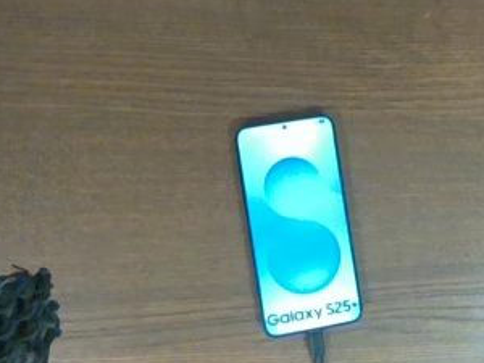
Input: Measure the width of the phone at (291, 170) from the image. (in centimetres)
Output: About 7 cm.
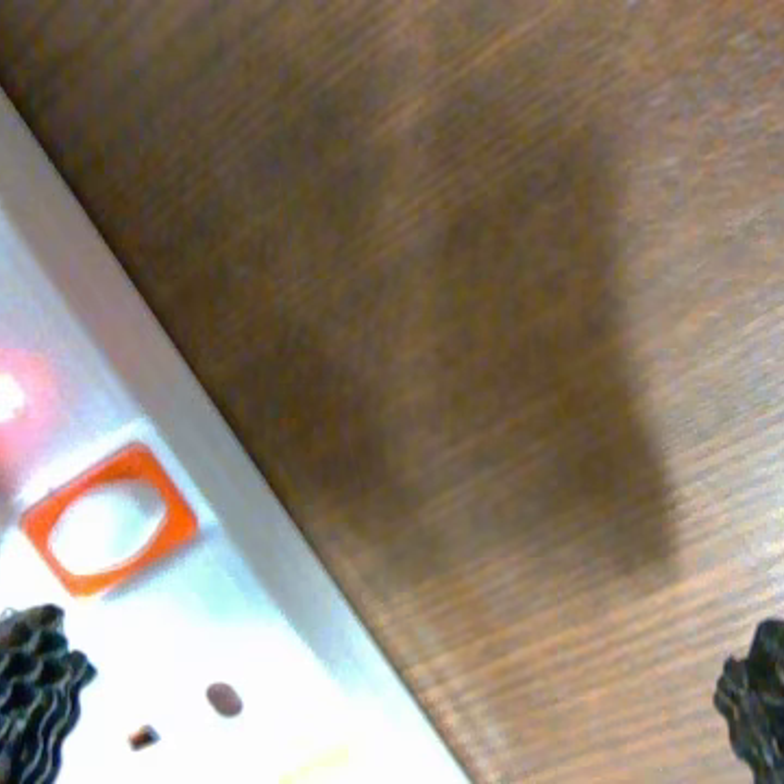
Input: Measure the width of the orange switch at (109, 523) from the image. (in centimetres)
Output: About 2 cm.
